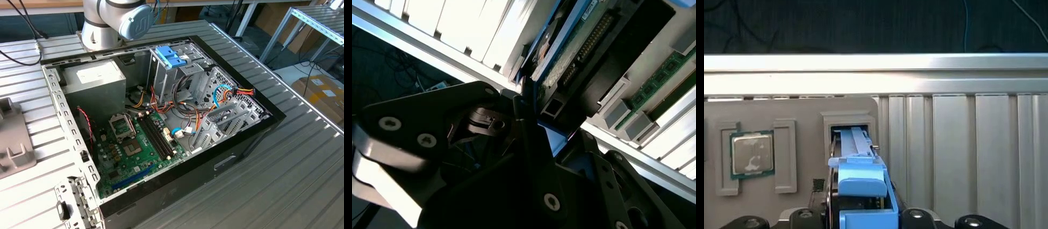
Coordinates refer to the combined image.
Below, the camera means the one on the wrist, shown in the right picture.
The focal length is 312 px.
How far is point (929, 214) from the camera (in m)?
0.113
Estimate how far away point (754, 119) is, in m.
0.261
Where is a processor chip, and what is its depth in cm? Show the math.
Location: (751, 153)
Endpoints: (751, 132), (753, 177)
Apparent size = √((753 − 751)² + (177 − 132)²) = 45 px
Actual size ≈ 3.6 cm
Depth = focal length × actual size ÷ apparent size = 312 × 3.6 ÷ 45 = 25.0 cm
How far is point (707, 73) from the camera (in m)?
0.271
